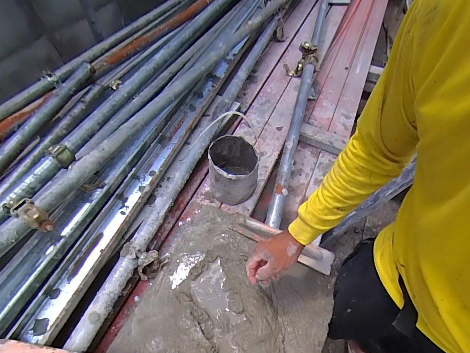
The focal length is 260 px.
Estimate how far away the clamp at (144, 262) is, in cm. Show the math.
Opposite edges: (120, 252), (161, 268)
Physical span ≈ 12.1 cm
Span in pixels = √((161 - 120)² + (268 - 252)²) = 44 px
Depth = focal length × physical span / span in pixels = 260 × 12.1 / 44 = 71.5 cm
